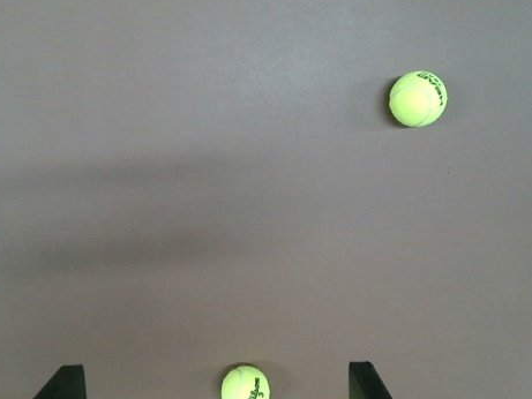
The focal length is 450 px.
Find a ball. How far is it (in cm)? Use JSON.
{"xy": [418, 102], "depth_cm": 52.5}
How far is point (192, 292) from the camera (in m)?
0.627
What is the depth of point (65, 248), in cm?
60.6
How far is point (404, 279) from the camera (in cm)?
63.5
